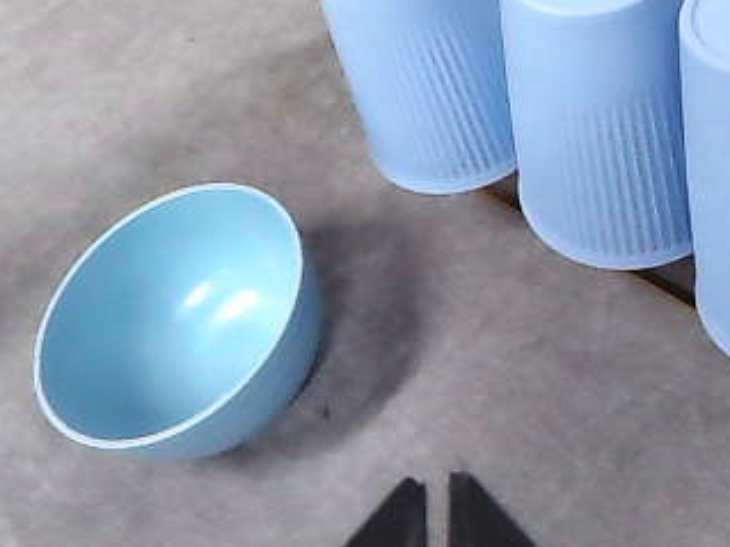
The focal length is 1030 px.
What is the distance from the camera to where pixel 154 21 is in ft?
2.106

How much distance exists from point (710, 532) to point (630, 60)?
6.13 inches

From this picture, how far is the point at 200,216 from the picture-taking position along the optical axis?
1.480 feet

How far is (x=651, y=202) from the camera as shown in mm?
322

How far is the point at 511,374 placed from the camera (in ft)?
1.295

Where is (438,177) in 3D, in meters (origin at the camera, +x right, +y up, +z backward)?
(0.028, 0.037, -0.397)

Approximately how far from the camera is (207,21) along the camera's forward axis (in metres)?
0.620

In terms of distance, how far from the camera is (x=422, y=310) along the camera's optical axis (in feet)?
1.412

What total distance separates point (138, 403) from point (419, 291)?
12.7 centimetres

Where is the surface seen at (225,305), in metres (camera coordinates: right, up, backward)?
(-0.062, -0.014, -0.462)

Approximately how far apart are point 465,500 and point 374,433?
29.6cm

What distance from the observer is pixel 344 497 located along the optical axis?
0.397m

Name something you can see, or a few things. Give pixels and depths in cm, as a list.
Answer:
- grey table [644, 500]: 34.5 cm

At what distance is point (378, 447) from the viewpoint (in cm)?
40.4

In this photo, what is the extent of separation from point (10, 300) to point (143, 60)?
0.168 meters

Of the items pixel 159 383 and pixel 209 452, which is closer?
pixel 209 452

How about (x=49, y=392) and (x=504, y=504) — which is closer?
(x=504, y=504)

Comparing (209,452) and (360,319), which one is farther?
(360,319)
